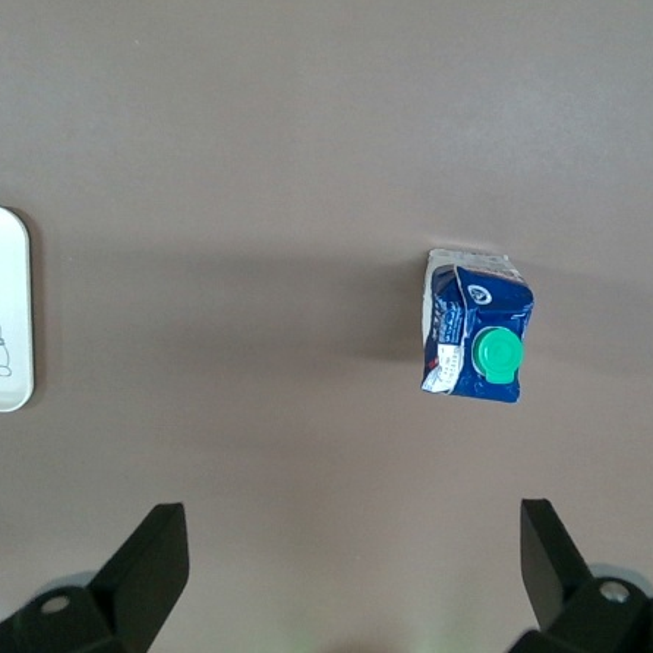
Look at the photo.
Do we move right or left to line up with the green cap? right
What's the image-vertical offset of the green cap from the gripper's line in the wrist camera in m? up by 0.010
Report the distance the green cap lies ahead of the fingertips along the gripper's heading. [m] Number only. 0.200
